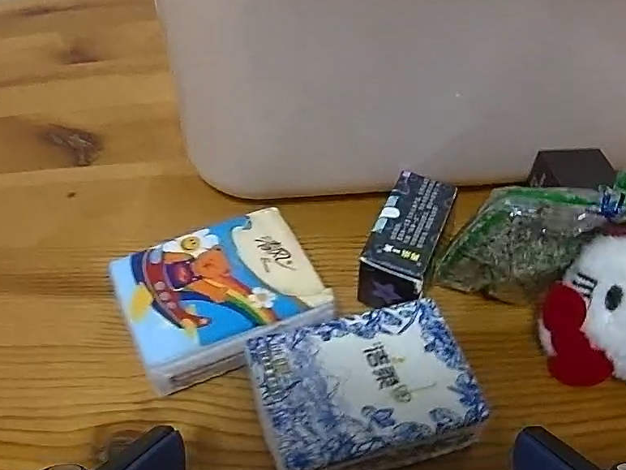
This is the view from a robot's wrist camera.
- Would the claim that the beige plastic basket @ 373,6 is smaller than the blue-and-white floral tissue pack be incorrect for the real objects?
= yes
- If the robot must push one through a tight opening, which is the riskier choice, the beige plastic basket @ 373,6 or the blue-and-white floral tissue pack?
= the beige plastic basket
